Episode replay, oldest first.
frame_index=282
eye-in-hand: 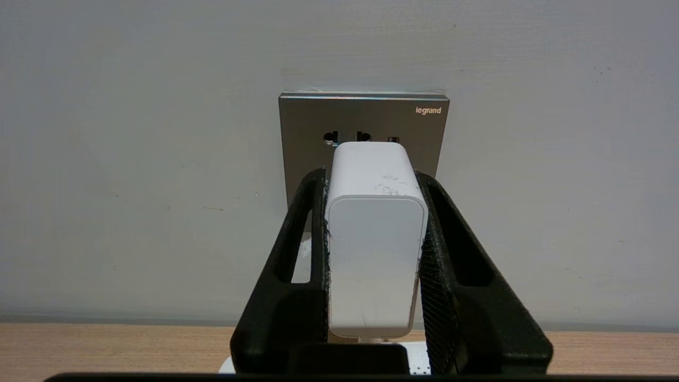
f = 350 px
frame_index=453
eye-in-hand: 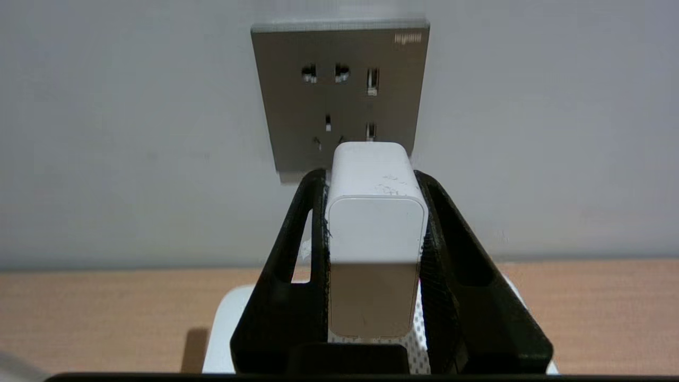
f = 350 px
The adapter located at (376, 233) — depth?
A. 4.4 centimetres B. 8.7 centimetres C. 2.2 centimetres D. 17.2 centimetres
B. 8.7 centimetres
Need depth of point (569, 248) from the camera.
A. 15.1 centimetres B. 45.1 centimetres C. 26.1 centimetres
C. 26.1 centimetres
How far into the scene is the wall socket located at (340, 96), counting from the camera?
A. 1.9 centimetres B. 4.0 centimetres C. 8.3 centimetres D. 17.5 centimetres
D. 17.5 centimetres
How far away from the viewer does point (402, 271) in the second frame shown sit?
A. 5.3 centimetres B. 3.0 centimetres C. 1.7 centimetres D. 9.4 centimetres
D. 9.4 centimetres
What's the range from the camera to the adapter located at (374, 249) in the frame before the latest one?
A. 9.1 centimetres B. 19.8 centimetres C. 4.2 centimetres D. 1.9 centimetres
A. 9.1 centimetres
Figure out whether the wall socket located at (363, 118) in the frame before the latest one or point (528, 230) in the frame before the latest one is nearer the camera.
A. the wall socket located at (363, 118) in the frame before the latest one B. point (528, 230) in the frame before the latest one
A. the wall socket located at (363, 118) in the frame before the latest one
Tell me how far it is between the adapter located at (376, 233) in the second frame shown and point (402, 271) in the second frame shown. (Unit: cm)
1.5 centimetres.
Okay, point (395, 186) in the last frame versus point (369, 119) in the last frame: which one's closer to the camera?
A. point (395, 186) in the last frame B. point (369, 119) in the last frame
A. point (395, 186) in the last frame
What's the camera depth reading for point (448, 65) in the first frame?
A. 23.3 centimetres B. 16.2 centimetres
B. 16.2 centimetres
